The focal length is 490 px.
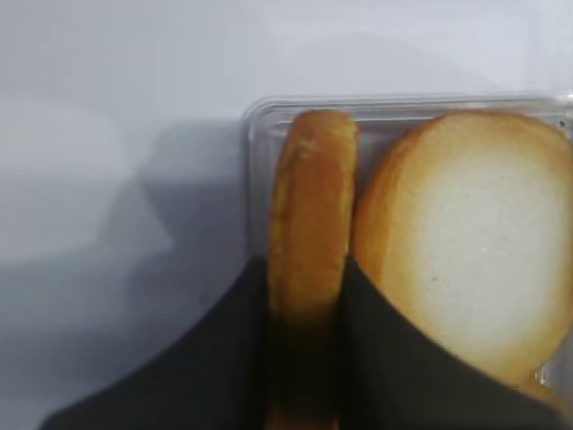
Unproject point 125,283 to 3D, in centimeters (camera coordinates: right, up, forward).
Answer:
(-6.3, -2.7, 19.5)

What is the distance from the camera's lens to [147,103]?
181 mm

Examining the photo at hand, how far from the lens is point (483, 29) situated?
0.179m

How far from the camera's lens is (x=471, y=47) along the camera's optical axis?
0.180 m

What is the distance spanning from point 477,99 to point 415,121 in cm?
2.5

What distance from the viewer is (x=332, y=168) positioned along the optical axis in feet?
0.326

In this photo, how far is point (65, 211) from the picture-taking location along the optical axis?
0.189 metres

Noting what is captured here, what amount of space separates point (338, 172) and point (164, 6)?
0.113 m

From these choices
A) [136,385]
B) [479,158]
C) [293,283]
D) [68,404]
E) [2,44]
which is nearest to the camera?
[136,385]

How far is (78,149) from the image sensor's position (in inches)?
7.25

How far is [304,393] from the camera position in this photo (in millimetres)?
105

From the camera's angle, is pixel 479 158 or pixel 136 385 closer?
pixel 136 385

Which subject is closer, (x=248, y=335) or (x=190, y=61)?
(x=248, y=335)

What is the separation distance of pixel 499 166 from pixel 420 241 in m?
0.036

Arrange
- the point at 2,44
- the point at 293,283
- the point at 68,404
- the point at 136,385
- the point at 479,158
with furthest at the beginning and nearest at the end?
the point at 68,404
the point at 2,44
the point at 479,158
the point at 293,283
the point at 136,385

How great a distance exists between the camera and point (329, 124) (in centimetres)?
10.7

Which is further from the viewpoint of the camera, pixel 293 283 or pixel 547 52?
pixel 547 52

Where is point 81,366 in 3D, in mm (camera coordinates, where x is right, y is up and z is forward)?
(-82, -60, 202)

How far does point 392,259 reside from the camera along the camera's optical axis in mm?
142

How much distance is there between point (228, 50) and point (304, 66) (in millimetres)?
28

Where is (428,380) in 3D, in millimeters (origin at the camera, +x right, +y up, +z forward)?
(19, -22, 66)

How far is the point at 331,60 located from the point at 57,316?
145mm

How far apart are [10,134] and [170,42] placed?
0.223 feet
